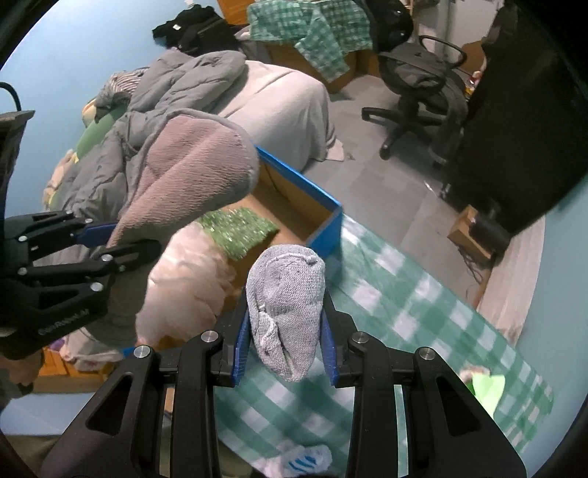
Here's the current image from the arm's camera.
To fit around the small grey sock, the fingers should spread 31 mm.
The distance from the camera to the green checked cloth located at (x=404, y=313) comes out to 255 mm.
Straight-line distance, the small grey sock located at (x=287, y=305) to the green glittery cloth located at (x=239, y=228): 216 mm.
